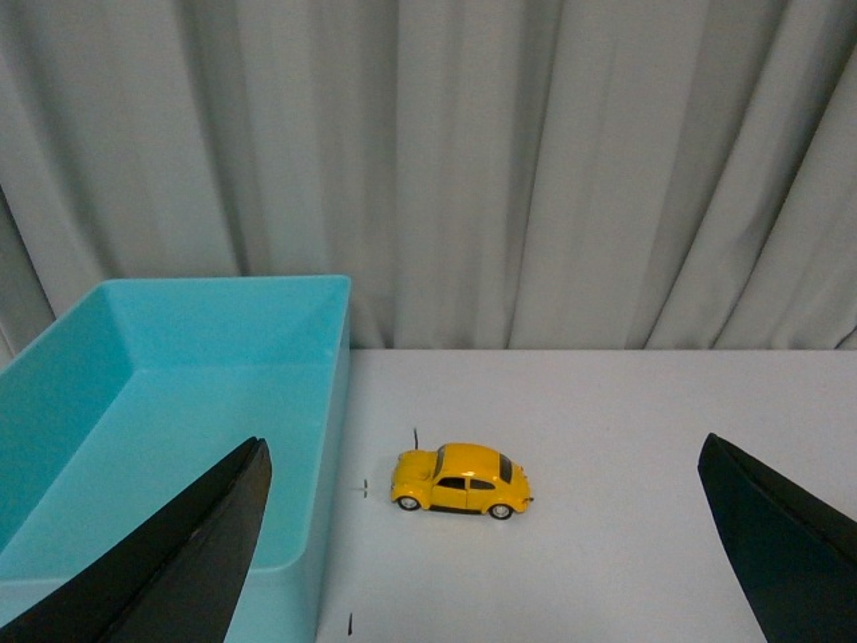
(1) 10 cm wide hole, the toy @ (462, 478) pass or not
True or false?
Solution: True.
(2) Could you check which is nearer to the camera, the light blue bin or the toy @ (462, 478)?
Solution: The toy.
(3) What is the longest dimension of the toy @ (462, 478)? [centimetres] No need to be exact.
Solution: 10 cm.
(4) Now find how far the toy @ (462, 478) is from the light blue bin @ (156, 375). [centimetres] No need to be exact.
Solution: 34 cm.
